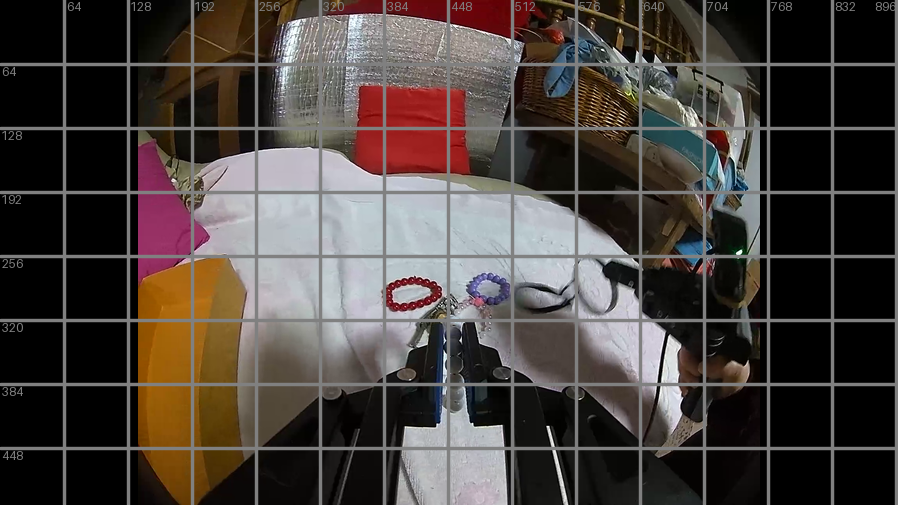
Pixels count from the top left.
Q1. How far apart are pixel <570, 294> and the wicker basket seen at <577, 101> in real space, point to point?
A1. 61.5 cm

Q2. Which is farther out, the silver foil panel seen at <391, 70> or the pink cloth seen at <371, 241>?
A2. the silver foil panel

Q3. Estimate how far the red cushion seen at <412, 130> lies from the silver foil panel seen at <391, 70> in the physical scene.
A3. 29.8 cm

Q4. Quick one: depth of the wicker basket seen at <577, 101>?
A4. 52.1 cm

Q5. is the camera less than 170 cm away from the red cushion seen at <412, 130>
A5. yes

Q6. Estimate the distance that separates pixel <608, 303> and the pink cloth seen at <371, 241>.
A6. 40.0 cm

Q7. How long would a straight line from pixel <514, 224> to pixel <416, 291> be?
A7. 27.1 cm

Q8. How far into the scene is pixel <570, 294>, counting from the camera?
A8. 33.3 cm

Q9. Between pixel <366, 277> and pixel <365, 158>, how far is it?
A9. 53.1 cm

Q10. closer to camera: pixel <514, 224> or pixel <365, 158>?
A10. pixel <514, 224>

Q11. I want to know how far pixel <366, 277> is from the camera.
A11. 28.7 cm

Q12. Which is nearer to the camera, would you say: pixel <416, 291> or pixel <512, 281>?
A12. pixel <416, 291>

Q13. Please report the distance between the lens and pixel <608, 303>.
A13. 33.7 cm

